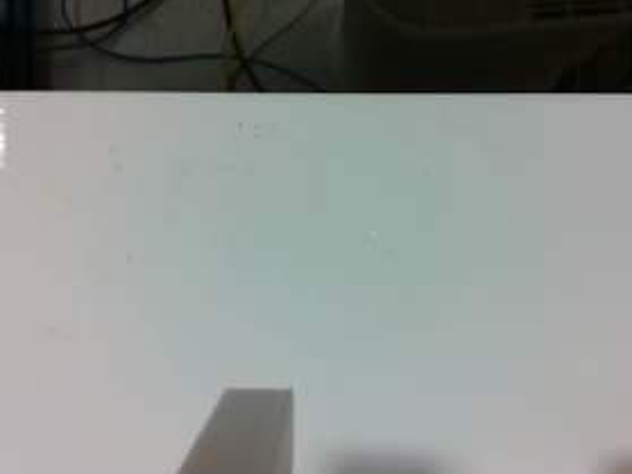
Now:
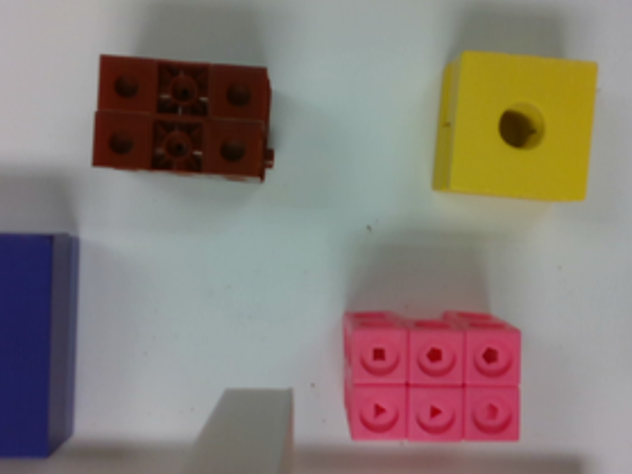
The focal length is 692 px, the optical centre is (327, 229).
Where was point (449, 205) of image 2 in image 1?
out of view
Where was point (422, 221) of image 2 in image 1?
out of view
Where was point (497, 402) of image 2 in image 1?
out of view
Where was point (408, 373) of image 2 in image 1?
out of view
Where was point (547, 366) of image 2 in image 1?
out of view
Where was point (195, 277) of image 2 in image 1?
out of view
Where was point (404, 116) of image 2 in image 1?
out of view
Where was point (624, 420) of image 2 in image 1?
out of view
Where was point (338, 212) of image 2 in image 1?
out of view
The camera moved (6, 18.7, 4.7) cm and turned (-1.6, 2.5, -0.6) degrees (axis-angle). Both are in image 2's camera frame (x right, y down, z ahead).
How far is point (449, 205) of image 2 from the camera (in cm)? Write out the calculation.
Match in image 1: out of view, so can't triangulate
Depth ≈ 28.1 cm
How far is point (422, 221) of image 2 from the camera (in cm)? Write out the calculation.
Match in image 1: out of view, so can't triangulate
Depth ≈ 28.1 cm
